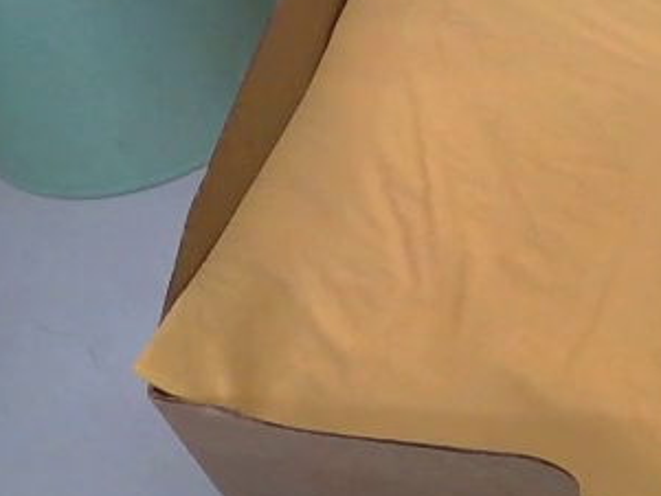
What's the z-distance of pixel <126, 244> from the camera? 0.228 m.
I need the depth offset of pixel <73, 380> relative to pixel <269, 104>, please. 0.031 m.
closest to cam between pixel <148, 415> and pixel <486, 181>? Pixel <486, 181>.
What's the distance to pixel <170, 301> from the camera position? 0.135 m.
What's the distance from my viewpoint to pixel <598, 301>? 0.135 m.
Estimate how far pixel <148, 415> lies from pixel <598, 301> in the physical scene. 0.104 m.
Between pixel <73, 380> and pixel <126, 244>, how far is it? 0.041 m.
